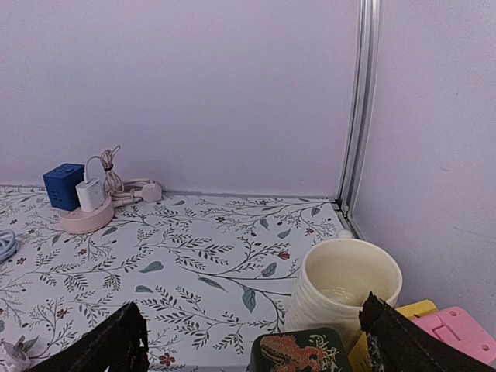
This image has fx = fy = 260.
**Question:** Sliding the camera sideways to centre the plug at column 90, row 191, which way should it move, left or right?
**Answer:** Left

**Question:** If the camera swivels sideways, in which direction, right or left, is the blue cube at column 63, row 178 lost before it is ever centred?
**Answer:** Right

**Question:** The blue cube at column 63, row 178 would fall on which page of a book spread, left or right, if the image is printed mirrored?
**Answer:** Right

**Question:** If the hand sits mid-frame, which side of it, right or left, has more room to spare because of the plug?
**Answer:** Right

